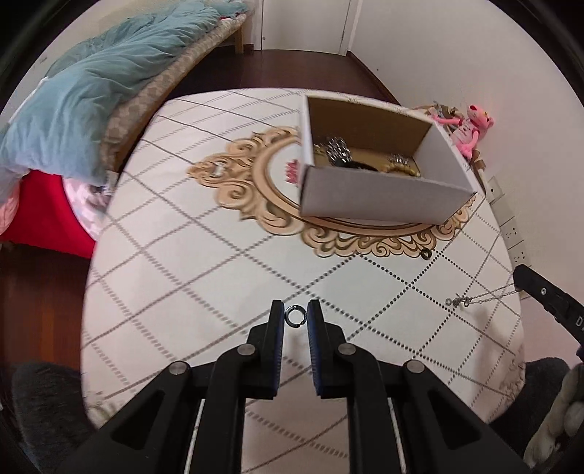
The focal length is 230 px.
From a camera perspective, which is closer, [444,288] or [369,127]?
[444,288]

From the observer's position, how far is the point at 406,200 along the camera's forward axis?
189 mm

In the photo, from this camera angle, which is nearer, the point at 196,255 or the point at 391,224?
the point at 196,255

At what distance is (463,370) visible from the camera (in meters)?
0.161

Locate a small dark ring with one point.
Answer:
[295,315]

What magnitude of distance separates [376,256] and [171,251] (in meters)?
0.200

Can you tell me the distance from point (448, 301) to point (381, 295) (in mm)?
85

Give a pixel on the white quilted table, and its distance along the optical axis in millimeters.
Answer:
(204, 255), 194 millimeters

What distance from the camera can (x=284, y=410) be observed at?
14.5 centimetres

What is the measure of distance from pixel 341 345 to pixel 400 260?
0.158 m

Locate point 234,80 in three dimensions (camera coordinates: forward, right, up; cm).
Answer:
(118.1, -41.2, 114.8)

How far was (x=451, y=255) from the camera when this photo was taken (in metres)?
0.218

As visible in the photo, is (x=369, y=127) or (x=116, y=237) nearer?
(x=116, y=237)

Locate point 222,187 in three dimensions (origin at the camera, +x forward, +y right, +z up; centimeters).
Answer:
(22.8, -7.8, 6.5)

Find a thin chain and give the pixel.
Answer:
[458, 300]

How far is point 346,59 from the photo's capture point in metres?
1.598

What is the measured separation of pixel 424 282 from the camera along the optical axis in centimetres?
20.1

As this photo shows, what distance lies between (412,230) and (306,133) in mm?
155

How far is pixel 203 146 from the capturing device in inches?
10.04

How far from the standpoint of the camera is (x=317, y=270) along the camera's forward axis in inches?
7.80
